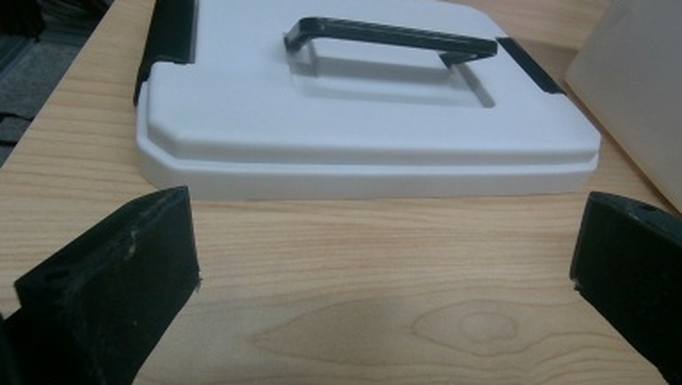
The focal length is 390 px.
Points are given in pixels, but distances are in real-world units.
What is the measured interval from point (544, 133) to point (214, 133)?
0.533 feet

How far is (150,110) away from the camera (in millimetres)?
153

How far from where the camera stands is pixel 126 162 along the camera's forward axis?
0.544 feet

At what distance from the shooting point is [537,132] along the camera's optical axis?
198 millimetres

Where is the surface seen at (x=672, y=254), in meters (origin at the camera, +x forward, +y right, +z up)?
(0.065, 0.057, -0.011)

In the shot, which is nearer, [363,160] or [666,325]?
[666,325]

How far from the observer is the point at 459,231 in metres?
0.178

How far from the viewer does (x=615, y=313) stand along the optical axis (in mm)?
77

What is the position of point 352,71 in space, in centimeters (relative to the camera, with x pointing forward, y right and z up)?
(20.5, 0.6, 6.4)

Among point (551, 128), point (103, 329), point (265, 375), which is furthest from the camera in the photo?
point (551, 128)

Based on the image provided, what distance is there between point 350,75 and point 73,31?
56.68 inches

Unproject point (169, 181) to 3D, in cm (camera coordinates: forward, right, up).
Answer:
(15.4, -6.8, 0.4)

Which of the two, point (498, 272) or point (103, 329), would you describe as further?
point (498, 272)

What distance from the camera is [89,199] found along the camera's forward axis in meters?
0.150

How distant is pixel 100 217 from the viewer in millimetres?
146

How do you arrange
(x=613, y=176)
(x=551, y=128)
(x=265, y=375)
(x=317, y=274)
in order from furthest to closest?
(x=613, y=176) > (x=551, y=128) > (x=317, y=274) > (x=265, y=375)

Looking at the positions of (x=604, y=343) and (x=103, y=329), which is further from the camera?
(x=604, y=343)

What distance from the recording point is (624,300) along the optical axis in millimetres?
75

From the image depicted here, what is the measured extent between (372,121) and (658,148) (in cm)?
18.5

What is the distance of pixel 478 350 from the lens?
14.0 centimetres

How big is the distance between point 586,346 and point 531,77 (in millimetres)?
165

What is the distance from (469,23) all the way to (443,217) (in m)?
0.177

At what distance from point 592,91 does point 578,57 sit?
30 mm
